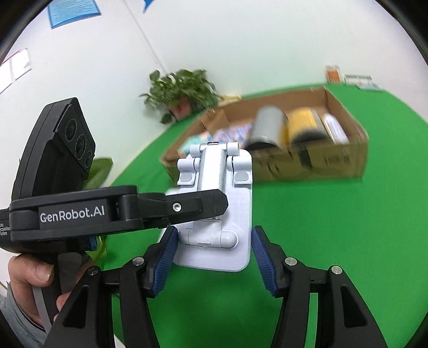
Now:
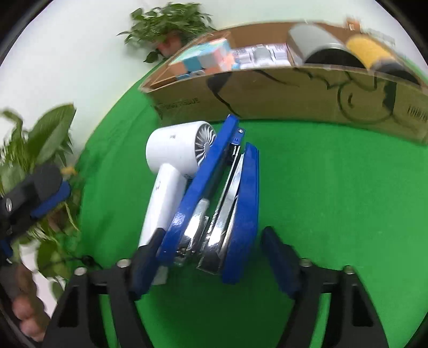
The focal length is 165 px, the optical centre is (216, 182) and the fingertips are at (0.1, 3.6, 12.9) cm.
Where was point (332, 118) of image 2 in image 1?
[270, 179]
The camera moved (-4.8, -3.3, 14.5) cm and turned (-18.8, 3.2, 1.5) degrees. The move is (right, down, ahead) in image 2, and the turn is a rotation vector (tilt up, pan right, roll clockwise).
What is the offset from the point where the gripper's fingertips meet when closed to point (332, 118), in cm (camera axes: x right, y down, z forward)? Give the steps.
Match in image 1: (270, 179)
Lens distortion: too large to triangulate
Estimated depth ≈ 14.1 cm
Right of the camera ≈ 13.1 cm
Down from the camera ≈ -7.2 cm
Offset = (right, down, depth) - fingertips = (13.1, -7.2, 14.1) - (0.1, 3.6, 12.9) = (13.0, -10.8, 1.2) cm
Between the fingers? no
